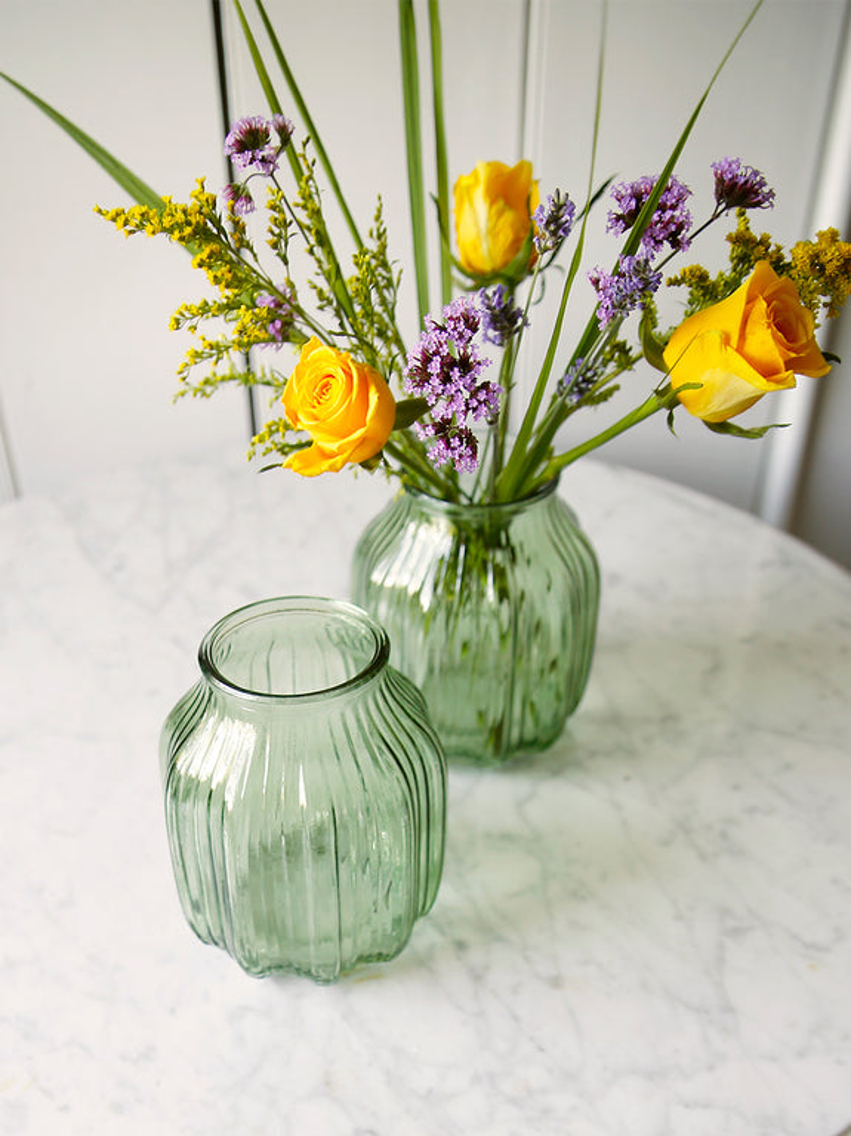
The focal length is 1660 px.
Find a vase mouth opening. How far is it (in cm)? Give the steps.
Pixel: (293, 650)
Endpoints: (199, 656), (388, 643)
Size in the image = sqrt((388 - 199)^2 + (656 - 643)^2) = 189 px
Actual size: about 7.7 cm
Distance = focal length * actual size / size in the image = 1660 * 7.7 / 189 = 67.6 cm
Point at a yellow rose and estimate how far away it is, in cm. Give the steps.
Pixel: (745, 347)
Endpoints: (678, 396), (802, 305)
Size in the image = sqrt((802 - 678)^2 + (396 - 305)^2) = 154 px
Actual size: about 5.8 cm
Distance = focal length * actual size / size in the image = 1660 * 5.8 / 154 = 62.5 cm
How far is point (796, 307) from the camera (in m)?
0.631
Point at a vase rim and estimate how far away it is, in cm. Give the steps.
Pixel: (280, 613)
Endpoints: (199, 653), (388, 640)
Size in the image = sqrt((388 - 199)^2 + (653 - 640)^2) = 189 px
Actual size: about 7.5 cm
Distance = focal length * actual size / size in the image = 1660 * 7.5 / 189 = 65.9 cm
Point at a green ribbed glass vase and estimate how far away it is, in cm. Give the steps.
Pixel: (302, 791)
Endpoints: (287, 599), (320, 981)
Size in the image = sqrt((320 - 287)^2 + (981 - 599)^2) = 383 px
Actual size: about 15.1 cm
Distance = focal length * actual size / size in the image = 1660 * 15.1 / 383 = 65.4 cm
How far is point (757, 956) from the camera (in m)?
0.695
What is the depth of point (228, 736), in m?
0.643
